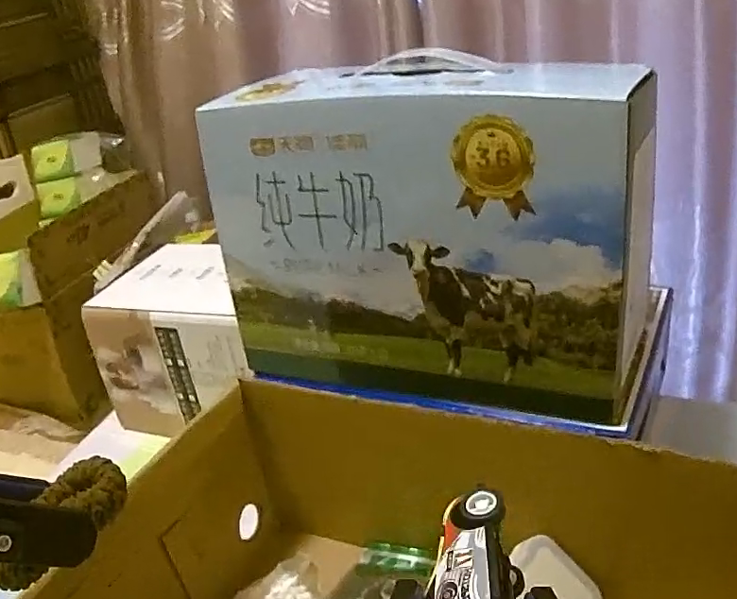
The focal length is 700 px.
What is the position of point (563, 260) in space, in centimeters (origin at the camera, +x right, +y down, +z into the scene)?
(10.3, -2.3, 37.1)

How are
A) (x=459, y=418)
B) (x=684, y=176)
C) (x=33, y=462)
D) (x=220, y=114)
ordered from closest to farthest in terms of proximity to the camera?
(x=459, y=418)
(x=220, y=114)
(x=33, y=462)
(x=684, y=176)

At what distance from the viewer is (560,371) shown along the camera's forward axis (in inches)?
15.75

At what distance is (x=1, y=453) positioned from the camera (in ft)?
3.77

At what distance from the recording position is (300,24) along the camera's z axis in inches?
59.70

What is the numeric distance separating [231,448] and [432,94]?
0.24 meters

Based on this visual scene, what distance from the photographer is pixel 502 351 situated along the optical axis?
41.4cm

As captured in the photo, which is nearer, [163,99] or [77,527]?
[77,527]

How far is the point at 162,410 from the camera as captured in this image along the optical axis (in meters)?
0.60

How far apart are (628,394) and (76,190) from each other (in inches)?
50.58

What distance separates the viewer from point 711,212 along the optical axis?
1.25m

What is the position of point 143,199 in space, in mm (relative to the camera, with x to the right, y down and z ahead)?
(-464, -216, 1401)

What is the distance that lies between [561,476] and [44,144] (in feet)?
4.58

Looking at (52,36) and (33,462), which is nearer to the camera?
(33,462)

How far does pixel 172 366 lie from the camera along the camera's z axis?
22.33 inches

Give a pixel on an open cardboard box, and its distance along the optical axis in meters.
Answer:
(664, 507), 0.326 meters

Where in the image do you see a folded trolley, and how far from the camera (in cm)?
[3, 35], 160.5 cm

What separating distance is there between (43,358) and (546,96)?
1.10 meters

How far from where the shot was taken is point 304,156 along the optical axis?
0.42 metres
